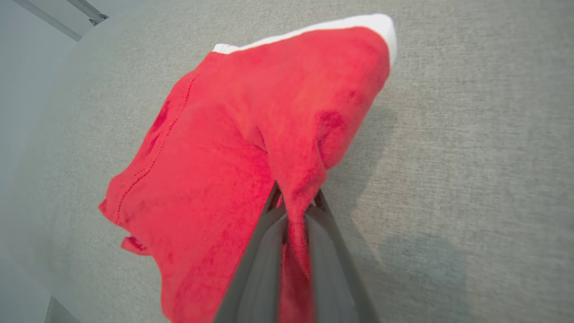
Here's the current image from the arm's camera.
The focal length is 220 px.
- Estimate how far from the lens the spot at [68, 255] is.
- around 24.4 cm
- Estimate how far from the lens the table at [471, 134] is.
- around 12.3 cm
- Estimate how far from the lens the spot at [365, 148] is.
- around 14.2 cm
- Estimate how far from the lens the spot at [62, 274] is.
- around 24.5 cm
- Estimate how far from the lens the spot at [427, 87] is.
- around 13.9 cm
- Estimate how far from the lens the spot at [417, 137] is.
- around 13.3 cm
